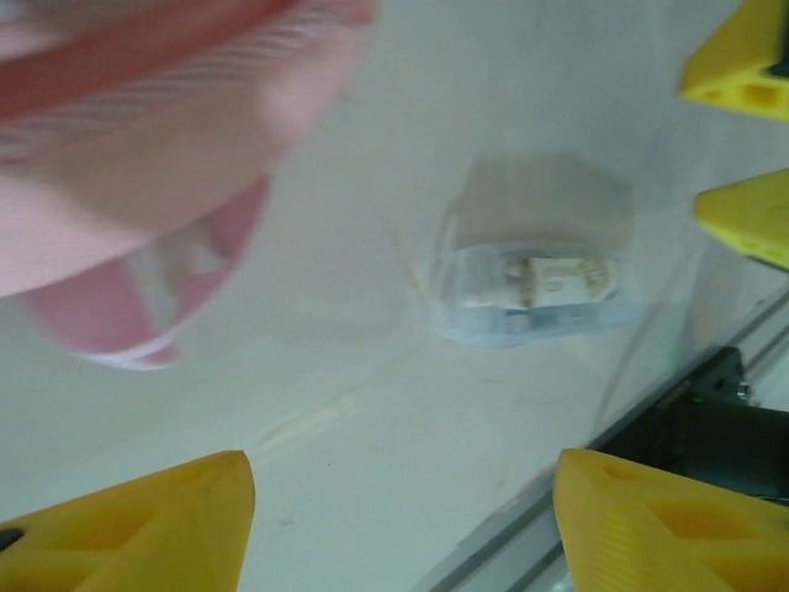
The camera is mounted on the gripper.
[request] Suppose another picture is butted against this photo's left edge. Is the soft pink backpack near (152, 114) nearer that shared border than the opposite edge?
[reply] yes
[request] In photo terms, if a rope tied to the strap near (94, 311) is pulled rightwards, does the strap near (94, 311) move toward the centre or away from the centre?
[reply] toward the centre
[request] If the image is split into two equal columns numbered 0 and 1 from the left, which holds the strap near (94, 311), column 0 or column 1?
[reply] column 0
